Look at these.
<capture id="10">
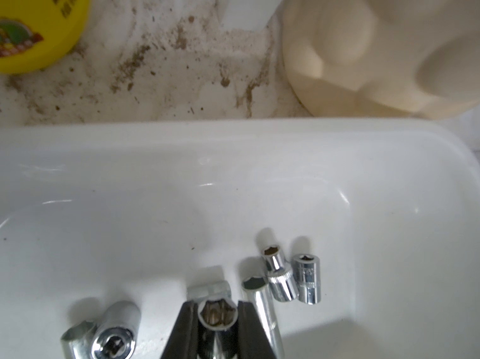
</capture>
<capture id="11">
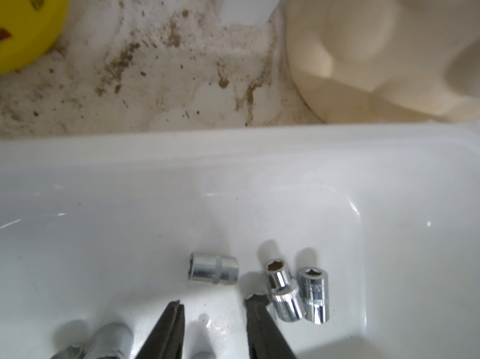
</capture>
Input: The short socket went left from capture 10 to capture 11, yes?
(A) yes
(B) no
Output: A
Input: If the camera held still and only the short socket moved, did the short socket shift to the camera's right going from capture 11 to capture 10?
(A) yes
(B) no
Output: A
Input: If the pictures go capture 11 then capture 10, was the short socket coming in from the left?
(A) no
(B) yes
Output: B
